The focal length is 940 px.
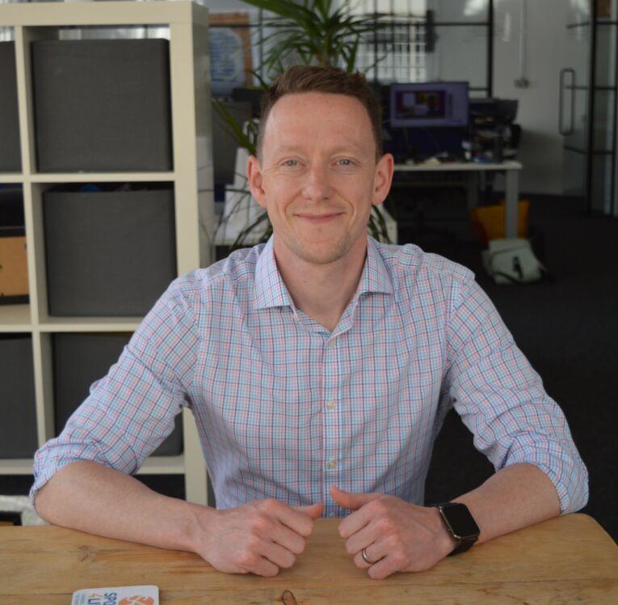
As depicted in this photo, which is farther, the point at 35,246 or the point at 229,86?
the point at 229,86

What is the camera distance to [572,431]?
3836mm

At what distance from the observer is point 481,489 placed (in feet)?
4.55

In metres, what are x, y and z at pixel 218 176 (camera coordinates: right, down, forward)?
(-0.57, -0.79, 5.90)

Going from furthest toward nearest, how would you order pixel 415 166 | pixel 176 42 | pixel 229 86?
1. pixel 229 86
2. pixel 415 166
3. pixel 176 42

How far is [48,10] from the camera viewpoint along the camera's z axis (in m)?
2.44

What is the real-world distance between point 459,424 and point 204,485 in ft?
5.51

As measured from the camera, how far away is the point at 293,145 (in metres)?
1.56

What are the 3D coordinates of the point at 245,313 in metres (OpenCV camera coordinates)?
(-0.11, 0.02, 1.63)

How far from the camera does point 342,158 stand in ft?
5.18

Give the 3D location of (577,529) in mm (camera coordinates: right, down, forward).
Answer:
(369, 312, 1296)

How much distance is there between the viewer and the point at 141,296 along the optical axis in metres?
2.66

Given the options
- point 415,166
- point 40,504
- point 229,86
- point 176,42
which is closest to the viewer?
point 40,504

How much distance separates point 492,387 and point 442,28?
32.4ft

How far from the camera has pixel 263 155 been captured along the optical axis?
5.31 ft

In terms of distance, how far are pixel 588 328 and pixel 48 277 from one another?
12.0ft

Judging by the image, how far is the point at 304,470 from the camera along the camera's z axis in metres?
1.62

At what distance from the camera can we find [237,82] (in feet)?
34.2

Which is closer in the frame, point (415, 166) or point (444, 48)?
point (415, 166)

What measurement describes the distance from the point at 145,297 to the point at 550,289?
4336mm

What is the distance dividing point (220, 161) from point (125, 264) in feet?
11.2

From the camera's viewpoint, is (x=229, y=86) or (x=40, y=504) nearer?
(x=40, y=504)

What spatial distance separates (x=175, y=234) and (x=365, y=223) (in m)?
1.09
